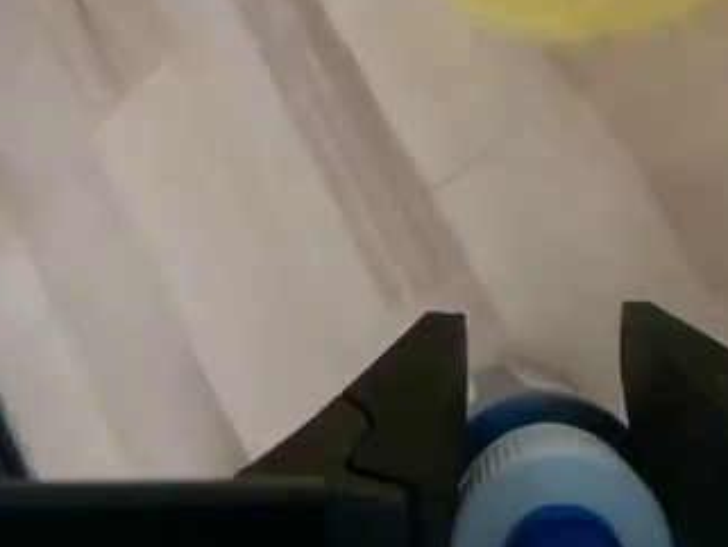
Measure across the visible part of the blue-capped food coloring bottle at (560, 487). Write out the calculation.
Actual size ≈ 2.0 cm
Endpoints: (461, 487), (649, 487)
Apparent size = 649 - 461 = 188 px
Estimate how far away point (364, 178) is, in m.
0.20
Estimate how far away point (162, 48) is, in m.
0.22
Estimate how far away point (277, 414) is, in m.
0.21
